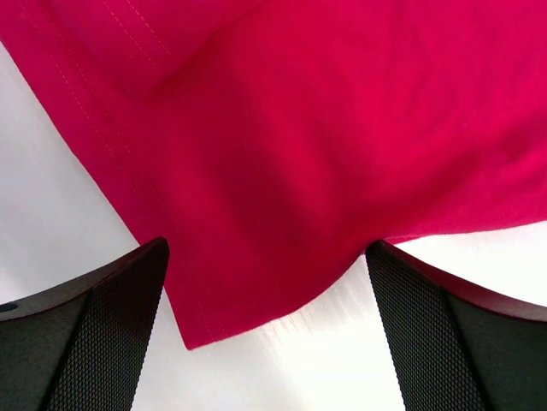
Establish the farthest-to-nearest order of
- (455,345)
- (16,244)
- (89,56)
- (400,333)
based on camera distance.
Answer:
(16,244), (89,56), (400,333), (455,345)

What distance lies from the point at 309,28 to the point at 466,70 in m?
0.066

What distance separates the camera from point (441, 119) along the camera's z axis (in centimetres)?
14.0

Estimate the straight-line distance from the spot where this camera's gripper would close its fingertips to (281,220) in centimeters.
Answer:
1.5

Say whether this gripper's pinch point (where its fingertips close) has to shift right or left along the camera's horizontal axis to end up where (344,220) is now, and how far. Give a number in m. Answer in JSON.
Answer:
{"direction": "right", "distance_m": 0.035}

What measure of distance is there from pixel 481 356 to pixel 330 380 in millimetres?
126

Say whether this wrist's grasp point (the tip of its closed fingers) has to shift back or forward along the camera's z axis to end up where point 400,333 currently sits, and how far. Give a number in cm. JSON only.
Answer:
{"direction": "back", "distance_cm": 3.3}

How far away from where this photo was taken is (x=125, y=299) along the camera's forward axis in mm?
107

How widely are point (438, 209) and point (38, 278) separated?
0.641 ft

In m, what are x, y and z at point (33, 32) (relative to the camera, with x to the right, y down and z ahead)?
(-0.098, -0.071, 0.135)

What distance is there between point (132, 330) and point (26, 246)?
0.299 ft

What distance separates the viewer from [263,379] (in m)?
0.181

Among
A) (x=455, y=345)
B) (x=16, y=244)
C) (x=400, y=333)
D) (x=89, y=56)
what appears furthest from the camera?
(x=16, y=244)

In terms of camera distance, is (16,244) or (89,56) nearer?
(89,56)

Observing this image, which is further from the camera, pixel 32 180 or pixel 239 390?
pixel 239 390

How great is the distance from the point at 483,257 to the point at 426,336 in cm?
8.5

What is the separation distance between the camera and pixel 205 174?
150mm

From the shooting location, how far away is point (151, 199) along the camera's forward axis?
154 mm

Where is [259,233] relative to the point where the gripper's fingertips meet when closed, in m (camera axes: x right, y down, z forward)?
(-0.004, -0.006, 0.007)

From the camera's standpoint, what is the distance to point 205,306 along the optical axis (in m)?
0.167

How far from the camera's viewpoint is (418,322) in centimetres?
10.3

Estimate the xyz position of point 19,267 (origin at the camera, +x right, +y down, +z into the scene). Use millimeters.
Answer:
(-128, 30, 166)

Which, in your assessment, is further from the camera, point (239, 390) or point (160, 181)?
point (239, 390)

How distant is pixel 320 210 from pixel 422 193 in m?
0.045

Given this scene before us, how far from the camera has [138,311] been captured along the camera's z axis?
11.7 centimetres

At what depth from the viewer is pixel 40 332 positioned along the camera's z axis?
69 mm

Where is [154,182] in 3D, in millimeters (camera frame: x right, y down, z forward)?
(-55, -11, 152)
